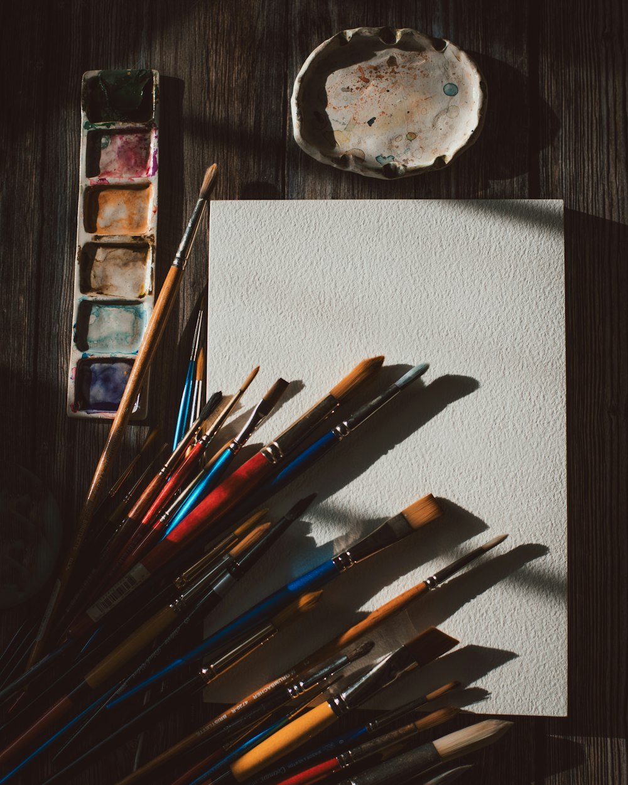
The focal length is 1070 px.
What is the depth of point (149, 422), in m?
0.653
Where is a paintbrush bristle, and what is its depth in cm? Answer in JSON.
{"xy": [471, 738], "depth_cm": 58.5}
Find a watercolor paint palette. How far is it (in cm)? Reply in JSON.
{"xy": [115, 238], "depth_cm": 65.7}
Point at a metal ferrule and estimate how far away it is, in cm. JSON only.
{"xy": [300, 429], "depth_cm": 61.1}
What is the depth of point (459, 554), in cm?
61.8
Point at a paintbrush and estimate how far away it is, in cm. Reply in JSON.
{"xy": [124, 407], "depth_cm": 61.9}
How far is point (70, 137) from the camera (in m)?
0.674
